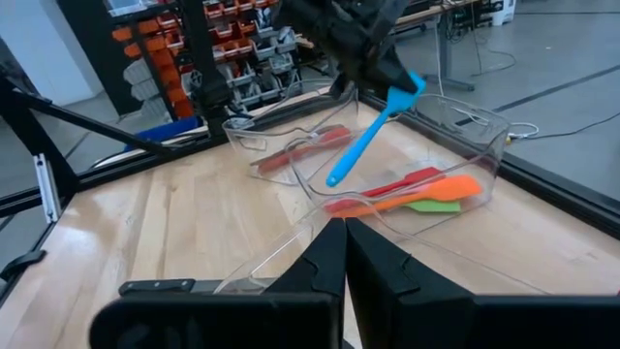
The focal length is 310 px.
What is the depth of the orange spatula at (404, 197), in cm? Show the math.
Physical size ≈ 19.7 cm
Edges: (338, 211), (478, 183)
Apparent size = sqrt((478 - 338)^2 + (211 - 183)^2) = 143 px
Depth = focal length * physical size / apparent size = 310 * 19.7 / 143 = 42.7 cm
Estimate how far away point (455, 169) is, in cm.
47.3
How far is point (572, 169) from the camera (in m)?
1.611
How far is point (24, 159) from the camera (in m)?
3.058
